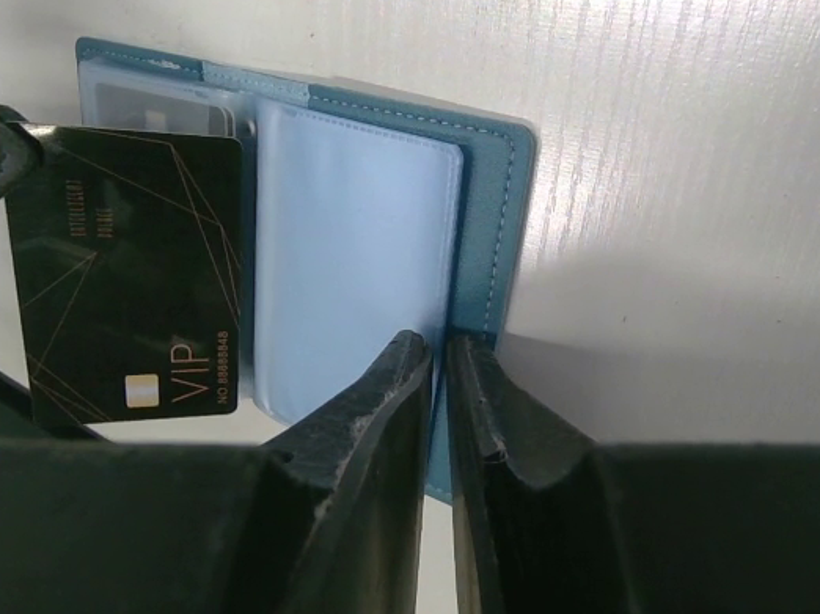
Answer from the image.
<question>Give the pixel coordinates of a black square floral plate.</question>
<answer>not in frame</answer>
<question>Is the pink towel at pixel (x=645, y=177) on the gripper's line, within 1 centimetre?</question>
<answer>not in this picture</answer>
